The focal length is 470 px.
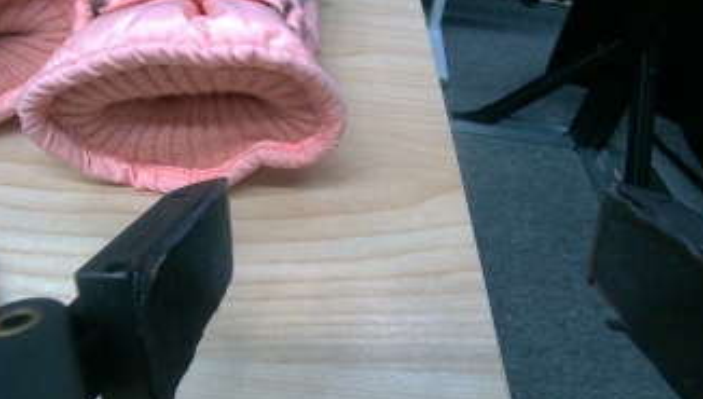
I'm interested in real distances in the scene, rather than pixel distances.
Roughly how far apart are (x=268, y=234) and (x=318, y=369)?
50 millimetres

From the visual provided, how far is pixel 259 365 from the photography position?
12.7 centimetres

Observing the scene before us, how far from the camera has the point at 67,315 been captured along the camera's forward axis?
0.06 meters

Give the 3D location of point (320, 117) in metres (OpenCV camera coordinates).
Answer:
(-0.010, -0.027, 0.151)

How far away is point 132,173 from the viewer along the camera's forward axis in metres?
0.16

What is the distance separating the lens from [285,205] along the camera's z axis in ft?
0.56

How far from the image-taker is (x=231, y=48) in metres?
0.13

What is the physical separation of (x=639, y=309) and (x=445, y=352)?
0.214ft

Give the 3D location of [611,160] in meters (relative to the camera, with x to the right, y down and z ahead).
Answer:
(0.672, -0.101, 1.187)

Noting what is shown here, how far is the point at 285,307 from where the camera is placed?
0.14m

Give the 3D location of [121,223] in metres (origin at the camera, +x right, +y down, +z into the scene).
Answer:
(-0.075, 0.008, 0.156)

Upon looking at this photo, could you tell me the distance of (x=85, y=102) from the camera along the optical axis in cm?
14.0

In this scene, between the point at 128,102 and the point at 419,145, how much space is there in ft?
0.37

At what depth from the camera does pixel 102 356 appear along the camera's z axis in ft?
0.21

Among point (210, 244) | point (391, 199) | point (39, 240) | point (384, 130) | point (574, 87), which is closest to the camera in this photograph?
point (210, 244)

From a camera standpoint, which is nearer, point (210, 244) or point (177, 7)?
point (210, 244)

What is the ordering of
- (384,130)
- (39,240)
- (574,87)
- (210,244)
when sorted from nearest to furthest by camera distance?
1. (210,244)
2. (39,240)
3. (384,130)
4. (574,87)

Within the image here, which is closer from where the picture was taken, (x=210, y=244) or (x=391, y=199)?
(x=210, y=244)

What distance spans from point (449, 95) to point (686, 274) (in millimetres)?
1369

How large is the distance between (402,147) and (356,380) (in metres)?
0.10

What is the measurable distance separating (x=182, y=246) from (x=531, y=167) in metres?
1.20

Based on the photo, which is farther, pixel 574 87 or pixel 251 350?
pixel 574 87

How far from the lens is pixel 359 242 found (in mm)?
161
